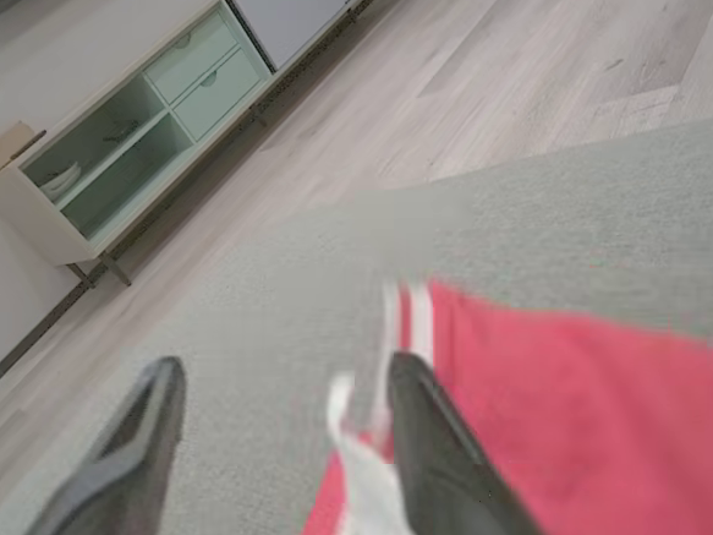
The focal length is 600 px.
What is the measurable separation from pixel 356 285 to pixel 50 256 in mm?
1848

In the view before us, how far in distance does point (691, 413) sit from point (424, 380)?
0.118 meters

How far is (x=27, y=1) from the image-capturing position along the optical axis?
6.414 ft

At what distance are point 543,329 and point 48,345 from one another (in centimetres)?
195.3

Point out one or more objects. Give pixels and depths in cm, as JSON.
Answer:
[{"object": "low TV cabinet", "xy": [129, 142], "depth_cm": 191.1}]

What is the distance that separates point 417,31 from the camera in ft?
7.496

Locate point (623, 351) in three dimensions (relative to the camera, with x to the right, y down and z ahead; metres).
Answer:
(0.085, 0.028, 0.204)

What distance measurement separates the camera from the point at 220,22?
215.1 centimetres

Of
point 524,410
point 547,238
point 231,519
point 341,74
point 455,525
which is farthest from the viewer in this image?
point 341,74

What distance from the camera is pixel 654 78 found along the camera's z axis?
114.7cm

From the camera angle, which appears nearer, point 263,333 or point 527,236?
point 527,236

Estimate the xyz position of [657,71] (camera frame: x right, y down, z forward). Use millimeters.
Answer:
(523, -340, 1163)

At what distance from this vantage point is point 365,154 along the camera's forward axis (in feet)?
5.333

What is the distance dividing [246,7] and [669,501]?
2.333 m

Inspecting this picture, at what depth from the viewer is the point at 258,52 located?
7.460 ft

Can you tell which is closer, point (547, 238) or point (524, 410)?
point (524, 410)

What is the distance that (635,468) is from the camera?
0.582 feet

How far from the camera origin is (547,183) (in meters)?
0.338
